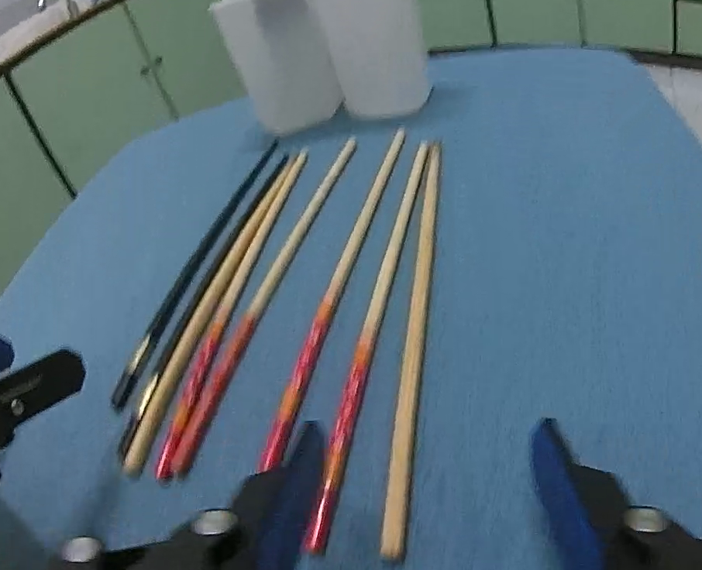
Query: Say the depth of the blue mat seen at <623, 283>. Reply in plain English.
Result: Relative to the camera, the blue mat seen at <623, 283> sits at a depth of 16.5 centimetres.
Query: Say the depth of the plain wooden chopstick seen at <410, 369>. Reply in plain English.
Result: Relative to the camera, the plain wooden chopstick seen at <410, 369> sits at a depth of 16.4 centimetres.
Query: Say the depth of the spot at <535, 90>. Reply in plain English.
Result: Relative to the camera, the spot at <535, 90> sits at a depth of 31.1 centimetres.
Query: Say the depth of the spot at <294, 145>. Reply in plain English.
Result: Relative to the camera, the spot at <294, 145> sits at a depth of 35.1 centimetres.
Query: Say the depth of the spot at <594, 568>. Reply in plain English.
Result: Relative to the camera, the spot at <594, 568> sits at a depth of 6.1 centimetres.
Query: Say the depth of the spot at <170, 248>. Reply in plain English.
Result: Relative to the camera, the spot at <170, 248> sits at a depth of 29.9 centimetres.
Query: How far would I have to move to get from the blue mat seen at <623, 283> to the spot at <294, 145> in a straight line? Reply in plain English.
Result: The blue mat seen at <623, 283> and the spot at <294, 145> sit about 26.1 centimetres from each other.
Query: Is it the spot at <143, 308> or the spot at <123, 125> that's farther from the camera? Reply in plain English.
Result: Of the pair the spot at <143, 308> and the spot at <123, 125>, the one farther out is the spot at <123, 125>.
